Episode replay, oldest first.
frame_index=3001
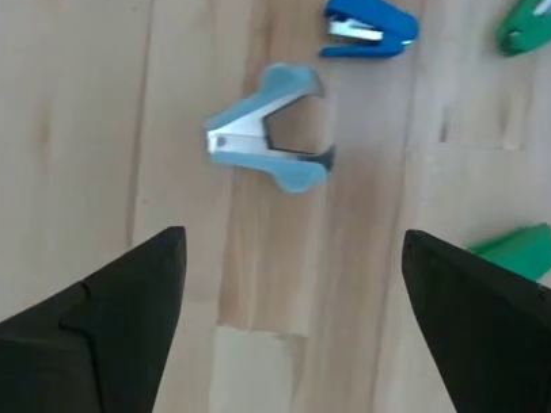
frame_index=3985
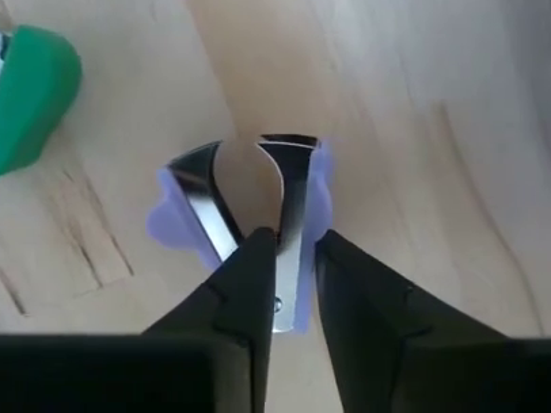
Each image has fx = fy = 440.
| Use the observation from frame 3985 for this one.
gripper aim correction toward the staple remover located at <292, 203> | Left by 0.1 cm, up by 0.9 cm |
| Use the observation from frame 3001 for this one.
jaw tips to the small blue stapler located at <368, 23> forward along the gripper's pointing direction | 9.6 cm |
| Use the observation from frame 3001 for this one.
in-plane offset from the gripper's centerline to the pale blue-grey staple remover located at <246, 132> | Left by 1.5 cm, up by 0.6 cm |
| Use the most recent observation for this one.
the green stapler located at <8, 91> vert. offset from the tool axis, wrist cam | Up by 3.8 cm |
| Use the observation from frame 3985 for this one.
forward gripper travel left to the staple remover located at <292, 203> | 0.6 cm |
